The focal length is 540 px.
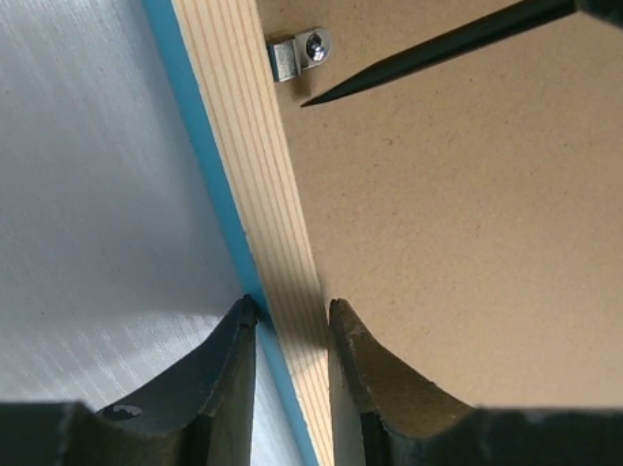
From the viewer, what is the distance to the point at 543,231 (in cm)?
19.8

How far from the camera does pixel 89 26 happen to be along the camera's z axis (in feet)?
0.320

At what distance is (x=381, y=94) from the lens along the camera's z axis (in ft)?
0.432

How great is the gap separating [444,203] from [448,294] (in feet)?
0.130

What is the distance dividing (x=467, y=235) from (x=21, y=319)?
0.132 metres

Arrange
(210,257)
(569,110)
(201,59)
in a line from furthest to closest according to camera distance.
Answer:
(569,110), (210,257), (201,59)

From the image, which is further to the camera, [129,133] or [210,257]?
[210,257]

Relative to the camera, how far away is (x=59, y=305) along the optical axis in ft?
0.395

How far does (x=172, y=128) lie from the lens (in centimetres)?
11.4

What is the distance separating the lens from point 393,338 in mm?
183

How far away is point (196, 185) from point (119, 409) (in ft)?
0.201

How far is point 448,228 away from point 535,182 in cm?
3.7

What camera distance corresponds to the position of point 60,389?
0.132 metres

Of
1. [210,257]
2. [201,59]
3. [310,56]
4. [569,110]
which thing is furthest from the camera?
[569,110]

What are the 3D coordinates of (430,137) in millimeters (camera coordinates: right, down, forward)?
(32, -26, 147)

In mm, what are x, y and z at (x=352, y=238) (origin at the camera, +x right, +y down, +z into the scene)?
(12, 2, 150)

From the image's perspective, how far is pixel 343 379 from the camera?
9.5 centimetres

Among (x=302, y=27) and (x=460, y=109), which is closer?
(x=302, y=27)

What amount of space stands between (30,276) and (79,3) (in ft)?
0.189

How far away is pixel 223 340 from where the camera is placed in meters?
0.109

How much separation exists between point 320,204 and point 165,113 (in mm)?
45

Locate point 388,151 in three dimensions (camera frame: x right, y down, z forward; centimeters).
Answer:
(2.0, -2.1, 14.1)

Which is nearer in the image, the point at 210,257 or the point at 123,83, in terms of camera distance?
the point at 123,83
